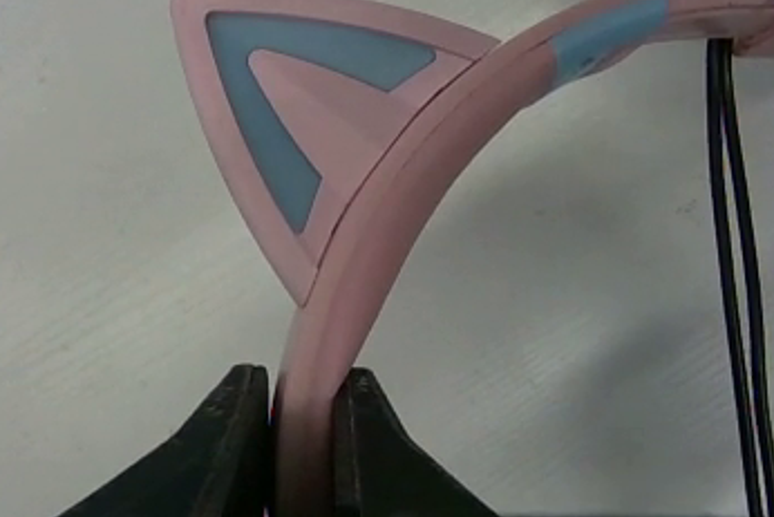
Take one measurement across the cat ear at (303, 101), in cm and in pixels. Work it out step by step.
Physical span ≈ 4.1 cm
Edge pixels: (173, 3), (378, 158)
Span in the image = √((378 − 173)² + (158 − 3)²) = 257 px
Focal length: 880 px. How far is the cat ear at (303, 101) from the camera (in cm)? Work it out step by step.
Depth = focal length × physical span / span in the image = 880 × 4.1 / 257 = 14.0 cm
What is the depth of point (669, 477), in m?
0.316
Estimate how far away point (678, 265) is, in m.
0.320
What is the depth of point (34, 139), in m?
0.328
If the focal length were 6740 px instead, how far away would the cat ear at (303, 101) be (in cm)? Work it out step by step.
Depth = focal length × physical span / span in the image = 6740 × 4.1 / 257 = 107.5 cm
